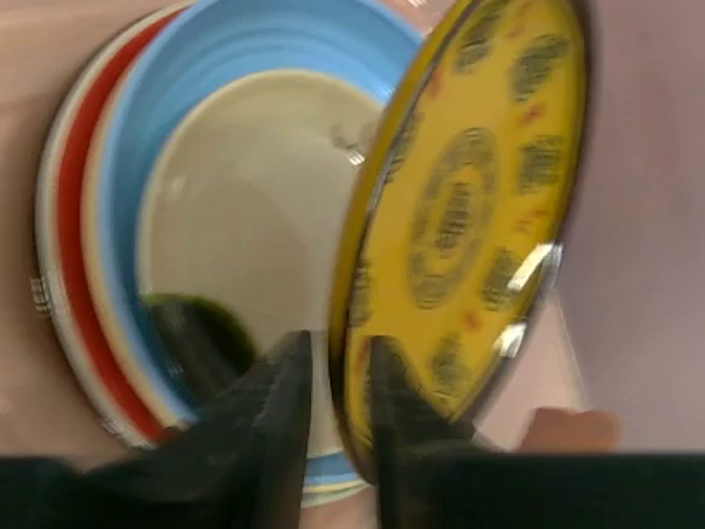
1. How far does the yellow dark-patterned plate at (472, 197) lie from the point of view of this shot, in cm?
20.5cm
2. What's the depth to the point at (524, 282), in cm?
24.3cm
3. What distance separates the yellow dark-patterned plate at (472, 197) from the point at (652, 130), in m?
0.228m
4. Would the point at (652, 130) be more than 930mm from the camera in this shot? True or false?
false
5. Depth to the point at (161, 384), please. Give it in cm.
21.5cm
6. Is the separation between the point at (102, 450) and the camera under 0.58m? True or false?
true
